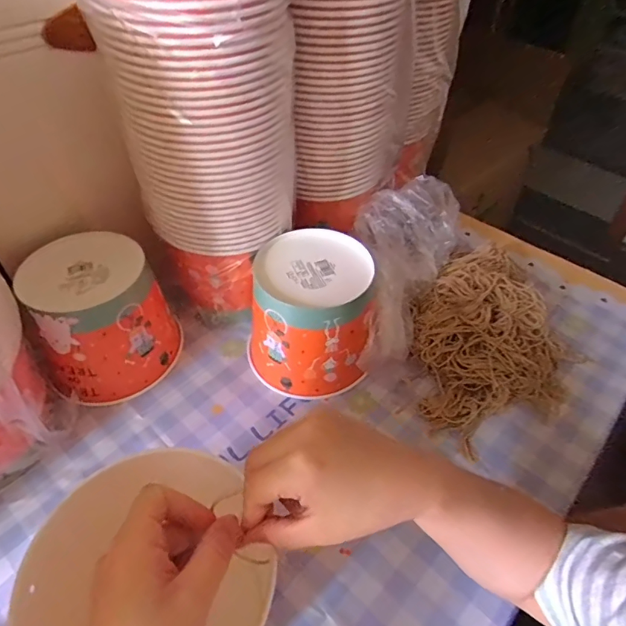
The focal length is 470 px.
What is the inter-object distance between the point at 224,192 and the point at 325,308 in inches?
5.98

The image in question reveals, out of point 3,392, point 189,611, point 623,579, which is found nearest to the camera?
point 189,611

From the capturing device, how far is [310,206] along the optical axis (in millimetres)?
617

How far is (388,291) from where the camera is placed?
51.9 centimetres

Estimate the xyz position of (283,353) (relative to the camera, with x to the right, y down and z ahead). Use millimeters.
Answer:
(-32, 44, 512)

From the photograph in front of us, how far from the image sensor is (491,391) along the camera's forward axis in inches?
21.09

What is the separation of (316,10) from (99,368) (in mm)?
424

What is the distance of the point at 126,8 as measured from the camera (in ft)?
1.129

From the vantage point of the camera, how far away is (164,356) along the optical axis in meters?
0.559

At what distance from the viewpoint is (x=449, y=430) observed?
20.35 inches

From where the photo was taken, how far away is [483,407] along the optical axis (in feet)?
1.751

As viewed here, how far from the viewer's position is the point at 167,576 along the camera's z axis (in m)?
0.231

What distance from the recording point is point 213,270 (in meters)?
0.547

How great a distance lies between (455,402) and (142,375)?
35.9 centimetres

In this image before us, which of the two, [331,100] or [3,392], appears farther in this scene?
[331,100]

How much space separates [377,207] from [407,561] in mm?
406

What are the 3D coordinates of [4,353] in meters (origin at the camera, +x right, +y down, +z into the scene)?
(-0.252, 0.033, 0.382)

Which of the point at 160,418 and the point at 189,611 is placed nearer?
the point at 189,611

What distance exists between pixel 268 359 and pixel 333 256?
0.452 feet

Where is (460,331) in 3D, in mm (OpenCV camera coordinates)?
(177, 23, 565)

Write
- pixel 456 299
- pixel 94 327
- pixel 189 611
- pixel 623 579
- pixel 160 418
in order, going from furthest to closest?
pixel 456 299, pixel 160 418, pixel 94 327, pixel 623 579, pixel 189 611

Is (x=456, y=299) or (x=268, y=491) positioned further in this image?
(x=456, y=299)

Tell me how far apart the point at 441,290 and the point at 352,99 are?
0.247 m
